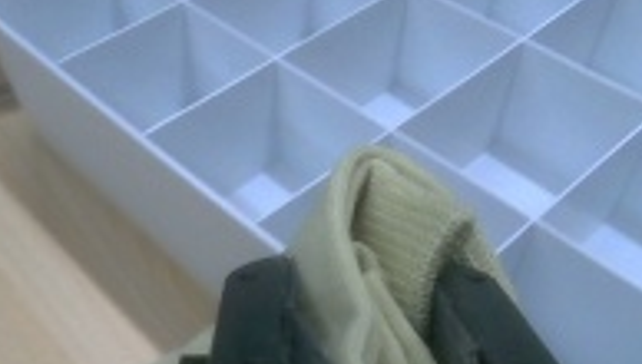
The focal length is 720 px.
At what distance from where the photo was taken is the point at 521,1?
0.379 metres

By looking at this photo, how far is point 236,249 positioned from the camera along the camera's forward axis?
0.712 ft

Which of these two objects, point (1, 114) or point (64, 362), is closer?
point (64, 362)

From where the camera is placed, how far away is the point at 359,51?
335 millimetres

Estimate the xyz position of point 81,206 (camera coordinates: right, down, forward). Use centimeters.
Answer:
(-10.7, 1.1, 31.6)

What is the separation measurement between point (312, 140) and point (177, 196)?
3.46 inches

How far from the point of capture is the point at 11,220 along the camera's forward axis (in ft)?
1.016

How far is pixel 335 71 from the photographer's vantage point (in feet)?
1.089

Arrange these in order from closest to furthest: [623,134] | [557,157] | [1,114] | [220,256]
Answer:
1. [220,256]
2. [623,134]
3. [557,157]
4. [1,114]

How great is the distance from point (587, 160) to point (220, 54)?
0.162 metres

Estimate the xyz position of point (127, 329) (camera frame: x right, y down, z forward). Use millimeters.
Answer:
(-75, 57, 271)

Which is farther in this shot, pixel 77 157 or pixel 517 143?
pixel 517 143

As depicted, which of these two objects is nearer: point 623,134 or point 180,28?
point 623,134

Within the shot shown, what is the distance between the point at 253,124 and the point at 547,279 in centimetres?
13.5

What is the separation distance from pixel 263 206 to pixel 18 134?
0.435ft

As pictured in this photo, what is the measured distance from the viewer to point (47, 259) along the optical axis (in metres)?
0.295

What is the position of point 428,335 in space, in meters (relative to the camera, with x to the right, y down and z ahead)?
(0.014, 0.020, 0.094)

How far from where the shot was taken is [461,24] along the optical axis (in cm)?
32.2

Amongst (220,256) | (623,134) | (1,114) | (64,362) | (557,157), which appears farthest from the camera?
(1,114)

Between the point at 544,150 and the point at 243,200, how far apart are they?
132 mm

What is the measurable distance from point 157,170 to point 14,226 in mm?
115

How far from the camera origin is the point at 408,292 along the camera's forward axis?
0.096m

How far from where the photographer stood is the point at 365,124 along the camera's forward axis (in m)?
0.273
